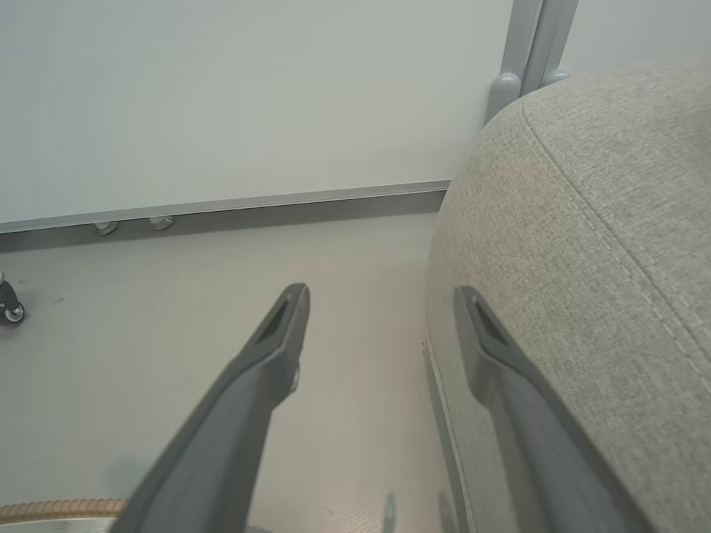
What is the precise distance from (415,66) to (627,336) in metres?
0.402

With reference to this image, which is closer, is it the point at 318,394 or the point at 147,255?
the point at 318,394

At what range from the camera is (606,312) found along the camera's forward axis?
12.5 centimetres

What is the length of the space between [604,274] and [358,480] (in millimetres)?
319

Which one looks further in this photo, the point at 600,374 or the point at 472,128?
the point at 472,128

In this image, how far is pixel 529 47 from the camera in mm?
413

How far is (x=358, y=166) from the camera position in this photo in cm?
51.8

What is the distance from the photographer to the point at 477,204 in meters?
0.212

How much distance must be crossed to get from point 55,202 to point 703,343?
69.7 cm

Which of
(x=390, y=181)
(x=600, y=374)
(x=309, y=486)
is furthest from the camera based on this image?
(x=390, y=181)

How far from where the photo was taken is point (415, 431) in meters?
0.380

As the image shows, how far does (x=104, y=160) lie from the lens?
1.591 feet

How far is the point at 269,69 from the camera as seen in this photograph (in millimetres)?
416

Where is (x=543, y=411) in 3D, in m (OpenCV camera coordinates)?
(0.037, 0.028, 0.069)

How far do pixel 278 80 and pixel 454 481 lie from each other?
47.3 centimetres

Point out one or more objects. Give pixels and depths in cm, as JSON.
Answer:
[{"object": "seat", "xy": [634, 222], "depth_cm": 13.1}]

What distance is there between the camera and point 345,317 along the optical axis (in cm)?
48.0

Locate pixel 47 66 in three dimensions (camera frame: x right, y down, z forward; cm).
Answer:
(-34.2, -22.2, 39.5)
